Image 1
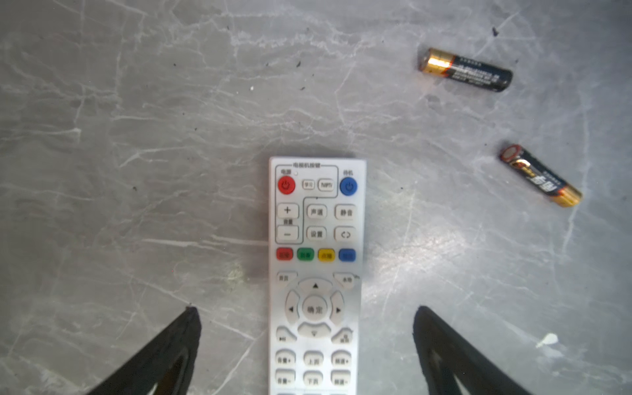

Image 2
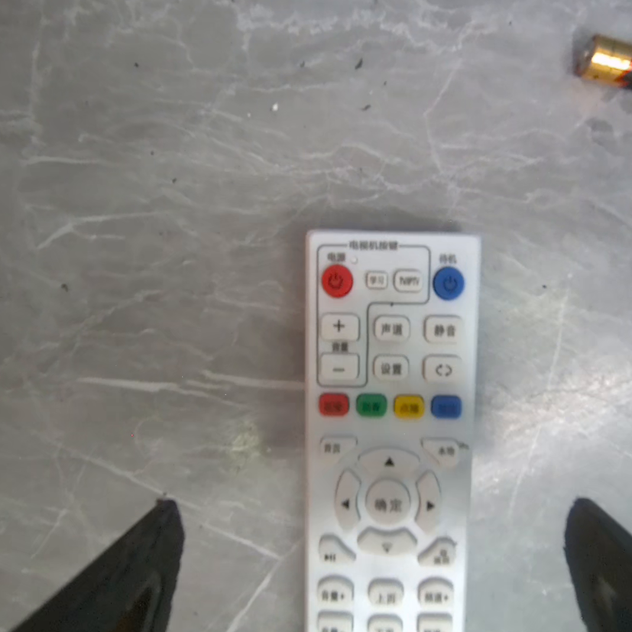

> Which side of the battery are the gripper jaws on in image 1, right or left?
left
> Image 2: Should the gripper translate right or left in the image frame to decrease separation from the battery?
right
